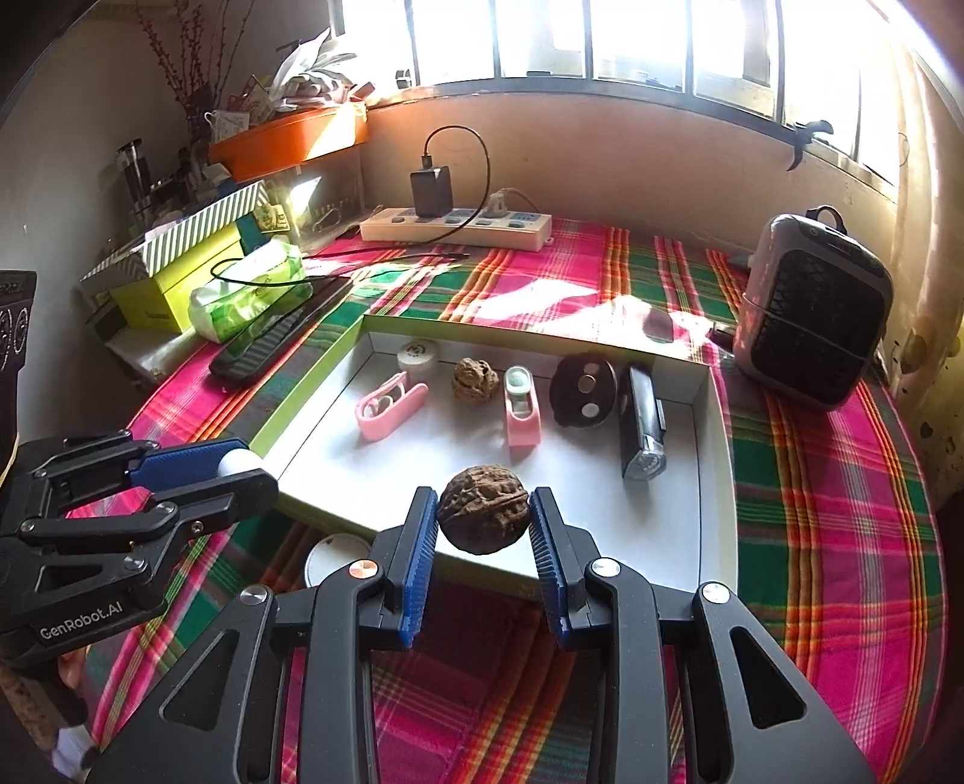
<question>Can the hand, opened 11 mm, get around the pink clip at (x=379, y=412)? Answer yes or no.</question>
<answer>no</answer>
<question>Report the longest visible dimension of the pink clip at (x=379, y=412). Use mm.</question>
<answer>It's 47 mm long.</answer>
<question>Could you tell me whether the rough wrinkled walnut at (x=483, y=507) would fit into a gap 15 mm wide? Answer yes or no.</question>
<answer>no</answer>
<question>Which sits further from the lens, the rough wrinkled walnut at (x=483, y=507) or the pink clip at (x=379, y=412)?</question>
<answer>The pink clip lies farther out.</answer>
